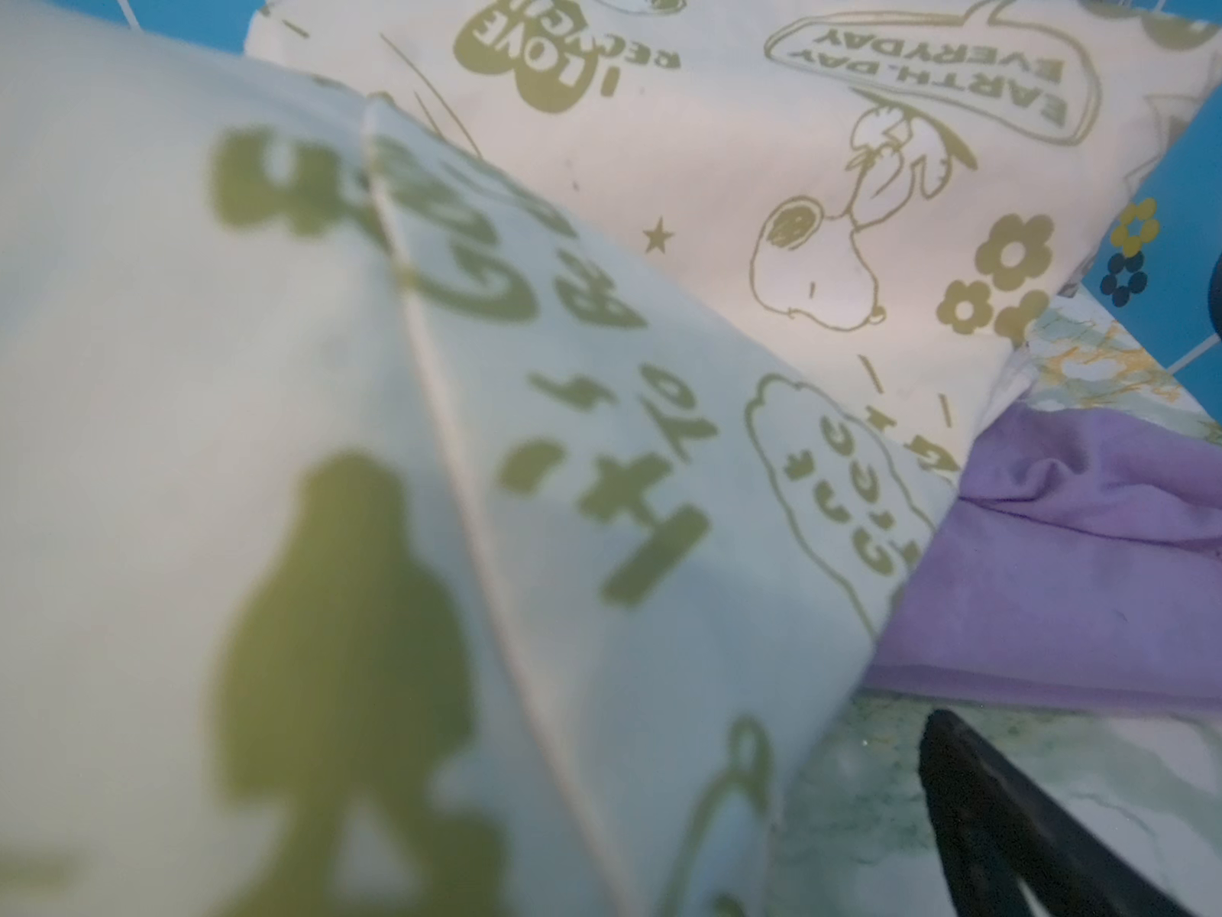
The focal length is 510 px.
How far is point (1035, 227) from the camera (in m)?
0.121
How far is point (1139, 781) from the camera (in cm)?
14.4
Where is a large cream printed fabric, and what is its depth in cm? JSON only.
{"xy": [870, 166], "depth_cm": 12.1}
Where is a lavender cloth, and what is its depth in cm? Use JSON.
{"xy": [1140, 571], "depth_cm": 14.8}
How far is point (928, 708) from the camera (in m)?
0.160
